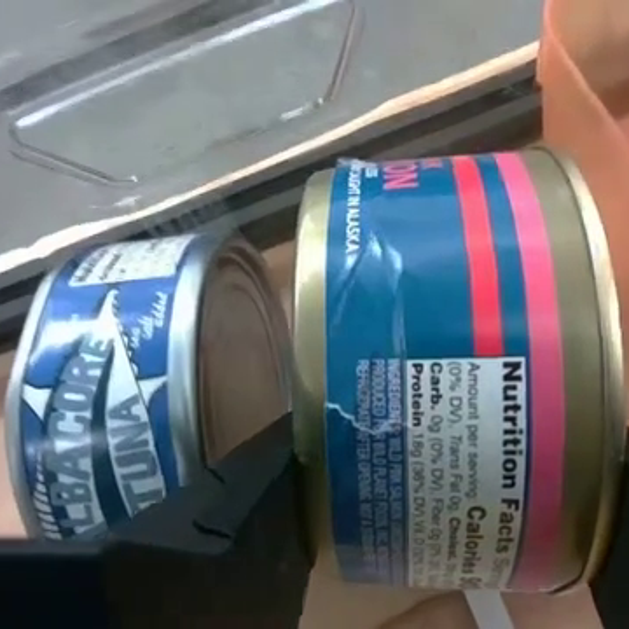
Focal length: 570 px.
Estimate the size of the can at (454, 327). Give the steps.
True size ≈ 6.9 cm
Endpoints: (446, 157), (468, 588)
Size in the image = sqrt((468 - 446)^2 + (588 - 157)^2) = 432 px
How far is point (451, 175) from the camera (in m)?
0.09
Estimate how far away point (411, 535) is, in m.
0.08
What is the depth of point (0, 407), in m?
0.20
